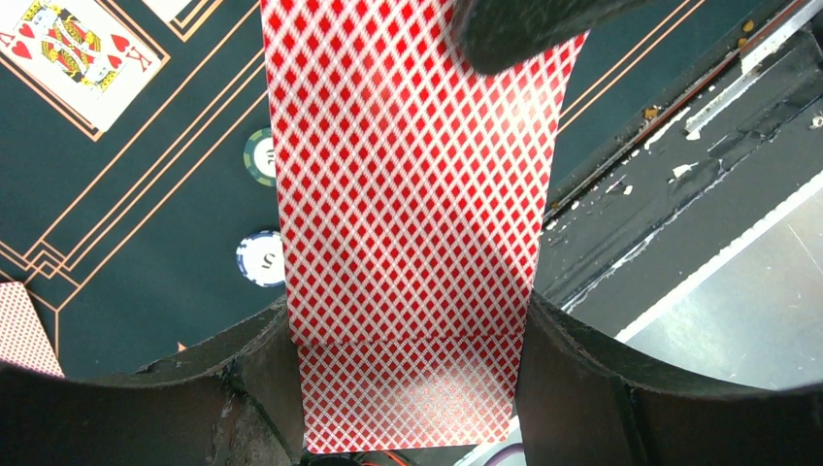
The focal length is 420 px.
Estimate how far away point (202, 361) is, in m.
0.075
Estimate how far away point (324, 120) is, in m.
0.088
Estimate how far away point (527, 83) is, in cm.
8.7
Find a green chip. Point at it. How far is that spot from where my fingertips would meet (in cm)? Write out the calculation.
Where the fingertips would meet: at (415, 286), depth ≈ 14.9 cm
Green chip: at (258, 152), depth ≈ 28.3 cm
Forward = object depth - fingertip depth = 28.3 - 14.9 = 13.4 cm
Right of the fingertips ≈ -10.7 cm
Down from the fingertips ≈ -7.4 cm
Total distance = √(forward² + right² + down²) = √(13.4² + (-10.7)² + (-7.4)²) = 18.7 cm
